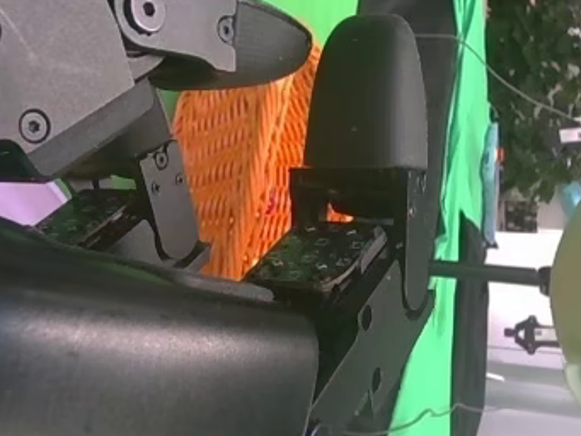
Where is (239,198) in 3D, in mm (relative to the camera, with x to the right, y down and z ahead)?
(-26, -11, 347)

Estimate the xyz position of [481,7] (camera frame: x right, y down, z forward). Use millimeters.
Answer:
(412, -455, 1381)

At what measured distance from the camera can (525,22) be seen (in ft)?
14.27

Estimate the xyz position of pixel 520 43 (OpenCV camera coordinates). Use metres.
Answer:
(1.564, -1.188, 4.350)

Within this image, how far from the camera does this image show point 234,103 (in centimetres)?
39.7

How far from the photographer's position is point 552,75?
4337 millimetres

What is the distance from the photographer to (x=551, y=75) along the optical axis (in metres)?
4.34

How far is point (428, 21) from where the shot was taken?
1.16 metres

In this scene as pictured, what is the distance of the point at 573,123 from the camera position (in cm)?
126.7

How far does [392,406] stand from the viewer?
89.2 cm

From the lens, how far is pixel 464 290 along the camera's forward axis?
4.068 feet

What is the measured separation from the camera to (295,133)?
0.51 m
